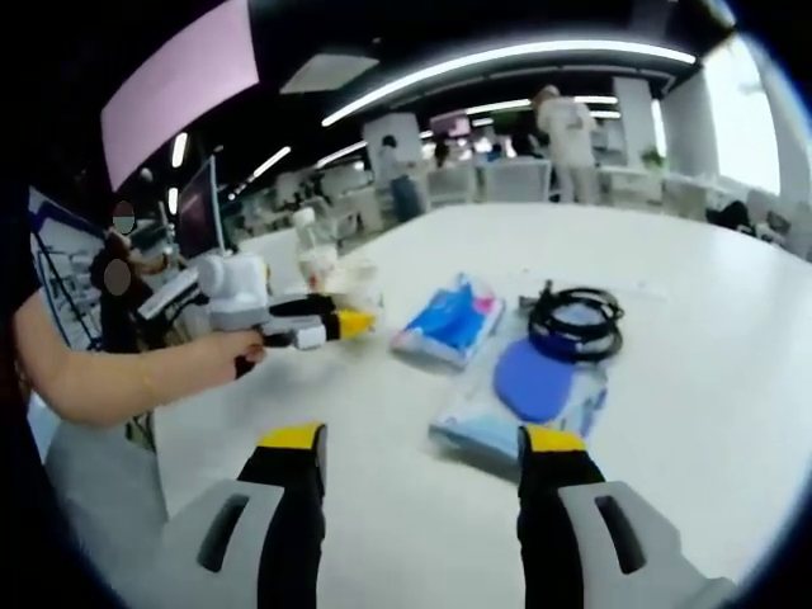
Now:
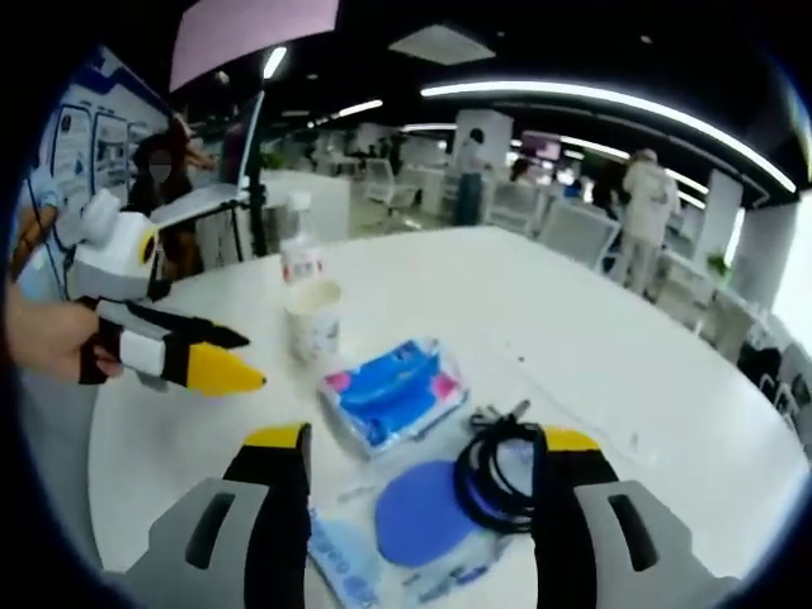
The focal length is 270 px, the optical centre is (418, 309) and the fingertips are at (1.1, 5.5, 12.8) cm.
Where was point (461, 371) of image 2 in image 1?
[491, 287]
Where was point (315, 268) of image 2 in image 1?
[337, 267]
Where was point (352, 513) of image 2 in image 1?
[482, 401]
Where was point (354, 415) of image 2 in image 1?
[438, 341]
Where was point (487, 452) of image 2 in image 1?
[547, 316]
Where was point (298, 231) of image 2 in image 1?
[311, 243]
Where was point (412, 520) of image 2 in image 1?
[530, 383]
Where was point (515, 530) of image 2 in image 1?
[604, 355]
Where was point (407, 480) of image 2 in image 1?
[506, 360]
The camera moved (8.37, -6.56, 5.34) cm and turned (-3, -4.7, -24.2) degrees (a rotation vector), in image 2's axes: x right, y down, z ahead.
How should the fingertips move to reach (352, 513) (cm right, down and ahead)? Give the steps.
In image 1: (482, 401)
Lens distortion: too large to triangulate
Depth by eye ≈ 15.3 cm
Right of the camera ≈ -5.0 cm
Down from the camera ≈ 15.2 cm
From the fingertips = (right, down, depth) - fingertips = (-5.0, 15.2, 15.3) - (1.1, 5.5, 12.8) = (-6.1, 9.7, 2.5) cm
Between the fingers? no
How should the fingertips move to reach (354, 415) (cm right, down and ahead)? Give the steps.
In image 1: (438, 341)
Lens distortion: small
Corrected for the turn = (438, 341) rotated by (3, 4.7, 24.2) degrees = (448, 337)
Disparity in x = 448 - 354 = 94 px
Pixels from centre = 448 - 418 = 30 px
Depth = (focal length × move right - pixels from centre × move ahead) / disparity = (270 × 8.37 - 30 × 5.34) / 94 = (2259.9 - 160.2) / 94 = 2099.7 / 94 = 22.3 cm
Right of the camera ≈ -5.8 cm
Down from the camera ≈ 9.5 cm
From the fingertips = (right, down, depth) - fingertips = (-5.8, 9.5, 22.3) - (1.1, 5.5, 12.8) = (-6.9, 4.0, 9.5) cm
Between the fingers? no
